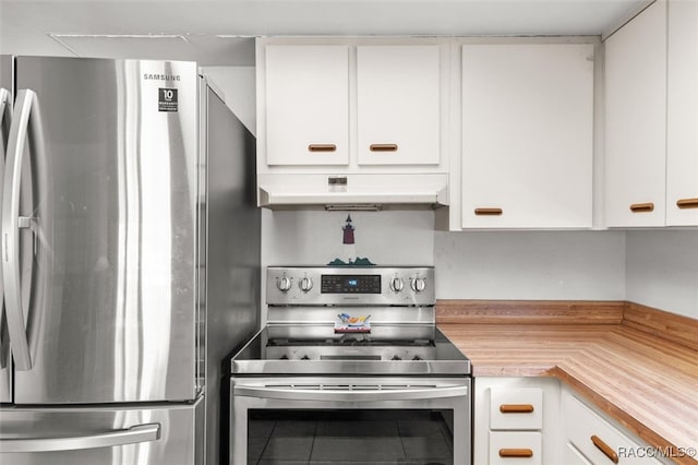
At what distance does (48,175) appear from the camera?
130cm

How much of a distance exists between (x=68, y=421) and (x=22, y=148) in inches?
29.6

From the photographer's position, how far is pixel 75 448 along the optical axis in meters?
1.28

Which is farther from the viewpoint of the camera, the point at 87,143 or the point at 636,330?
the point at 636,330

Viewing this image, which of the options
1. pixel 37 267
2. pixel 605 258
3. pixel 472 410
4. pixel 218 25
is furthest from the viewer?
pixel 605 258

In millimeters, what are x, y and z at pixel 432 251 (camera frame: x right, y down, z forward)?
(395, 90, 2258)

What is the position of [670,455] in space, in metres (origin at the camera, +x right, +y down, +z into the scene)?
(0.65, 0.45, 0.96)

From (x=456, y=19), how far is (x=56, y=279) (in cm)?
160

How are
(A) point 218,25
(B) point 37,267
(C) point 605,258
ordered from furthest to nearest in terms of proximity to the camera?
(C) point 605,258 > (A) point 218,25 > (B) point 37,267

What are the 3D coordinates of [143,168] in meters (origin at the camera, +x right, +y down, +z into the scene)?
(-0.57, -0.18, 1.33)

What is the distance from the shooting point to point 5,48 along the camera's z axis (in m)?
2.05

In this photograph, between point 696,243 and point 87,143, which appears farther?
point 696,243

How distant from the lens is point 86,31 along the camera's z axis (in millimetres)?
1928

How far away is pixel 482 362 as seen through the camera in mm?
1559

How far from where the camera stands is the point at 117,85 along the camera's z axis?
4.33 ft

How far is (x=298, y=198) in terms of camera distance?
6.05ft

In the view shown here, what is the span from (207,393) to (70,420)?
37 cm

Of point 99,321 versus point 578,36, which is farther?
point 578,36

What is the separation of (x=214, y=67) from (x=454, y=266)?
58.7 inches

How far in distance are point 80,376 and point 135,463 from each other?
0.29 metres

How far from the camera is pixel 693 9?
1403 mm

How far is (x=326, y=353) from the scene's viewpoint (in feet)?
5.90

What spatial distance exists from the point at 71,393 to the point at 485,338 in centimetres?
144
